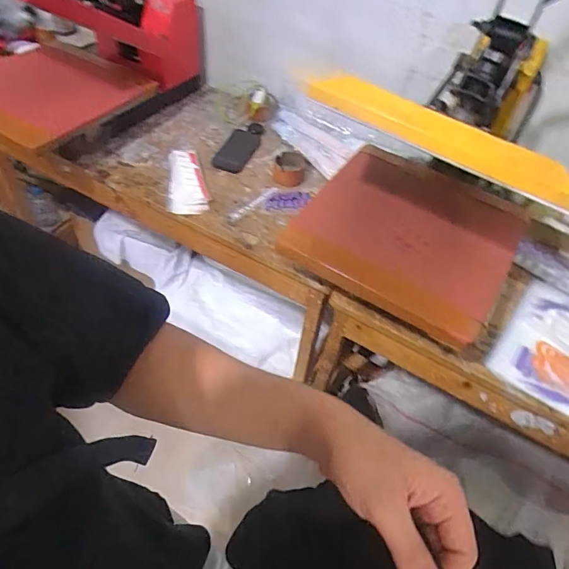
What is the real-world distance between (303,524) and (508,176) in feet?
1.68

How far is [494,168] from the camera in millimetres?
598

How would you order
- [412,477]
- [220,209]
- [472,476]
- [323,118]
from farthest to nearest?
[472,476], [323,118], [220,209], [412,477]

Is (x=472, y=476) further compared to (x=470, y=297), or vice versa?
(x=472, y=476)

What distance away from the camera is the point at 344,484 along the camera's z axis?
0.31 meters

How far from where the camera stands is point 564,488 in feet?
4.07

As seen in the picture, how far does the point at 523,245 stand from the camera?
1.05 m

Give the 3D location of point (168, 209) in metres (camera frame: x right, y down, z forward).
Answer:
(-0.258, -0.166, 1.004)

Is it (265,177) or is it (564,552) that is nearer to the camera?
(265,177)

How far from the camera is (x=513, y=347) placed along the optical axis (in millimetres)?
867

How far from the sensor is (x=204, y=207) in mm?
1003

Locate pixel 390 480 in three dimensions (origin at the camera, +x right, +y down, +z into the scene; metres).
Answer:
(0.071, 0.131, 0.302)

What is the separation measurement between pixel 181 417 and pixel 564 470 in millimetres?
1256

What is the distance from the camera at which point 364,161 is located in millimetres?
997

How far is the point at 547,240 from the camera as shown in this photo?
3.428ft

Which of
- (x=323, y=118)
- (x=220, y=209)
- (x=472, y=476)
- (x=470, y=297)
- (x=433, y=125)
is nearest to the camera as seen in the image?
(x=433, y=125)

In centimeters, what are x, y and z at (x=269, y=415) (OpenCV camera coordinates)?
(-1.2, 10.5, 36.2)

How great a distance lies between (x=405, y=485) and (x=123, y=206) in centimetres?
97.1

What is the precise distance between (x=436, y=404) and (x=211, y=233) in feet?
2.89

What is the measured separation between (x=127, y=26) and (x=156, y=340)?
0.75 metres

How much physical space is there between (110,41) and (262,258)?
2.161 ft

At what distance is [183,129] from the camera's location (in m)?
1.16

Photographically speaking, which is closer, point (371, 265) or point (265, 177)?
point (371, 265)
